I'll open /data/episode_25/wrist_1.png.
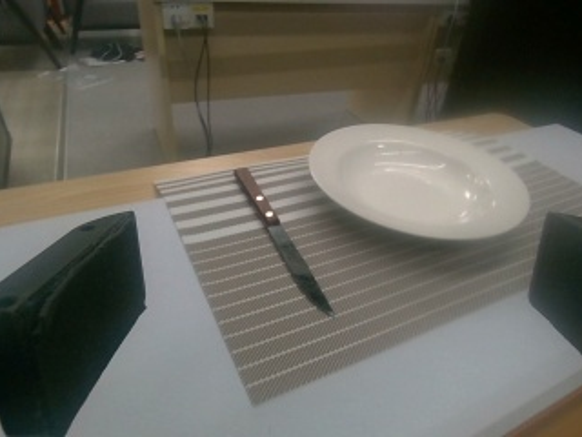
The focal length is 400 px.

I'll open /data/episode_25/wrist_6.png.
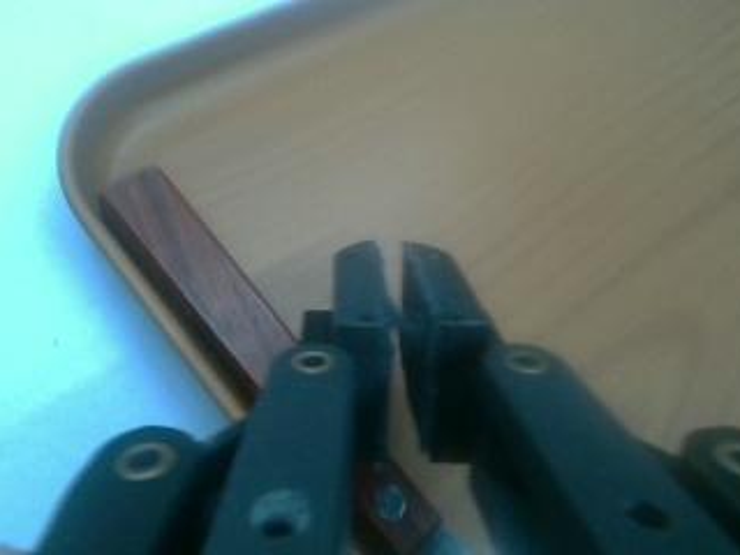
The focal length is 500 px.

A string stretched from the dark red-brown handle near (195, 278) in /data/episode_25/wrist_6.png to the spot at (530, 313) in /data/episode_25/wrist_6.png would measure 87 mm.
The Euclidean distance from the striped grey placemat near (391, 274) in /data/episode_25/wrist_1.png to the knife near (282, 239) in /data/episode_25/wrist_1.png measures 96 mm.
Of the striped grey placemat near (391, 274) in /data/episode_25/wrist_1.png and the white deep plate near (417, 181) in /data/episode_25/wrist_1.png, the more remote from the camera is the white deep plate.
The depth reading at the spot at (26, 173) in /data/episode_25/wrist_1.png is 1661 mm.
